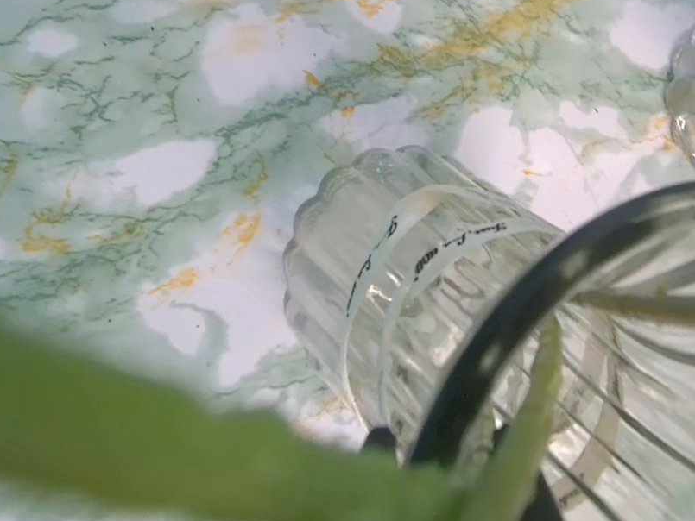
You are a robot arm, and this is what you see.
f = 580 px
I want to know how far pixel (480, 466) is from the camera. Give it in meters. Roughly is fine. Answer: The camera is 0.09 m from pixel (480, 466).
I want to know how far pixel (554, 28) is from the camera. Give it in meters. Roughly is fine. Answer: The camera is 0.28 m from pixel (554, 28).
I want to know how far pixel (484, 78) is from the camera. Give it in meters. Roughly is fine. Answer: The camera is 0.28 m from pixel (484, 78).
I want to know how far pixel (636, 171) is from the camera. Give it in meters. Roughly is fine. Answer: The camera is 0.31 m from pixel (636, 171).
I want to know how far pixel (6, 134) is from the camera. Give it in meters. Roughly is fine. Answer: The camera is 0.25 m from pixel (6, 134).
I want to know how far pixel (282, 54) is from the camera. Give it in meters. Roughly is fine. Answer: The camera is 0.26 m from pixel (282, 54).
